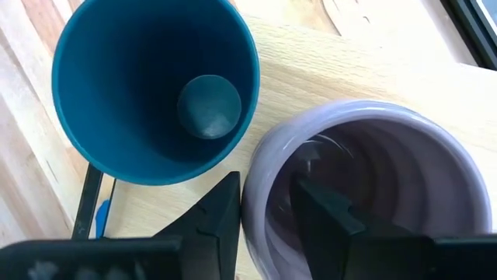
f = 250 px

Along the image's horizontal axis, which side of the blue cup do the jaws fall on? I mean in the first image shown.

Right.

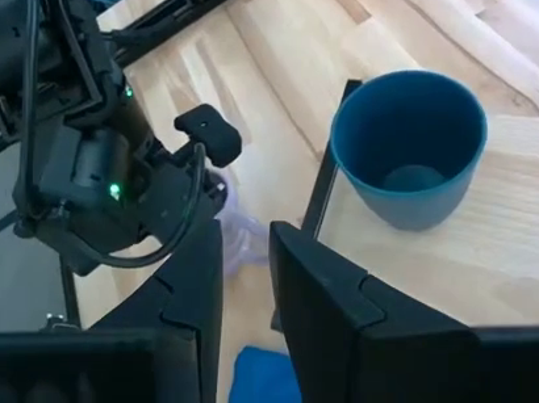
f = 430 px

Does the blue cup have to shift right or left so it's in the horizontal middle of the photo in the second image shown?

Left.

